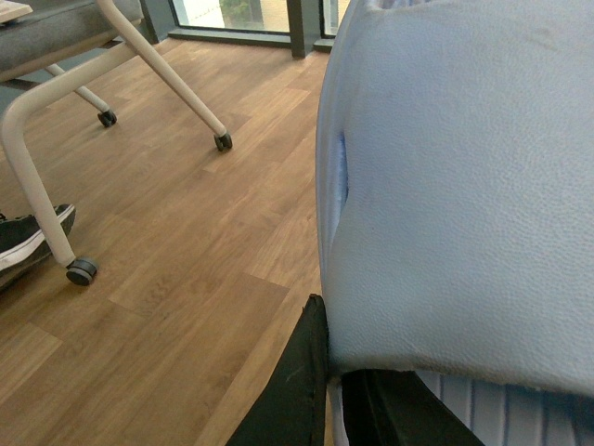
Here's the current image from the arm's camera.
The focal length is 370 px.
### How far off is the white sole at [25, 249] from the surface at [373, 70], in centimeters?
88.0 centimetres.

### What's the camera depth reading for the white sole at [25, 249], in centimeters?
75.1 centimetres.

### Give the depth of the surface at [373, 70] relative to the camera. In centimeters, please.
8.8 centimetres.

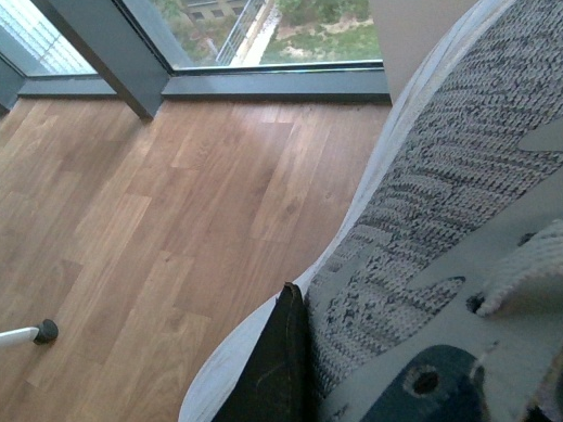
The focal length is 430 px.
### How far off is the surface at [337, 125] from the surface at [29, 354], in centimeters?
88.6 centimetres.

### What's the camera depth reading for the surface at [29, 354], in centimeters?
97.6 centimetres.

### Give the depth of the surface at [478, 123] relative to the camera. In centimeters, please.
9.0 centimetres.

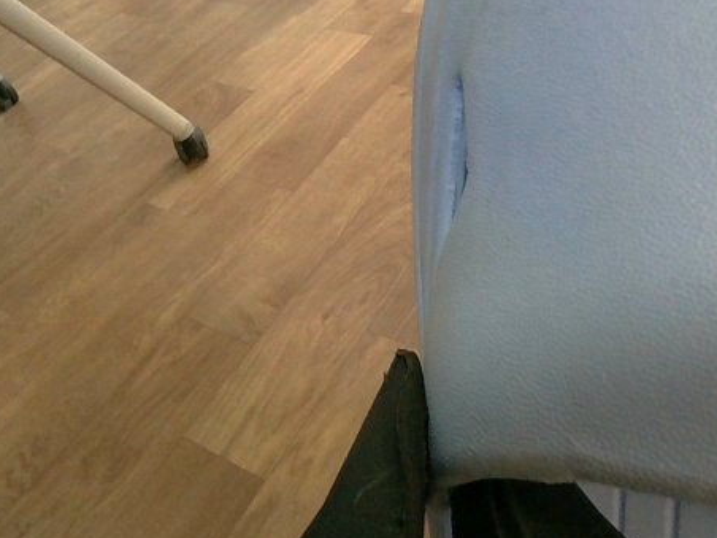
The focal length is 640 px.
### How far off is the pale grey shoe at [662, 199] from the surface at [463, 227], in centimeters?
2.4 centimetres.

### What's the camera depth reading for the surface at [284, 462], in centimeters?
61.8 centimetres.

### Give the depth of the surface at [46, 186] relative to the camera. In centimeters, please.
101.6 centimetres.

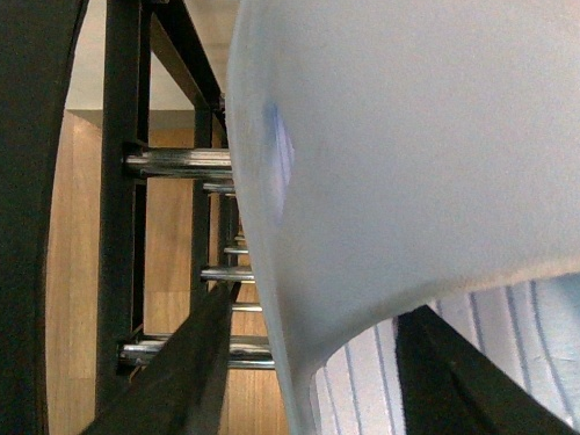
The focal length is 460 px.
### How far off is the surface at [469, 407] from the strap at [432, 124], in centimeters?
4.8 centimetres.

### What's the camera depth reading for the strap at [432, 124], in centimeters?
8.6 centimetres.

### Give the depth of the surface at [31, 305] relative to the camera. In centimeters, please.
7.4 centimetres.

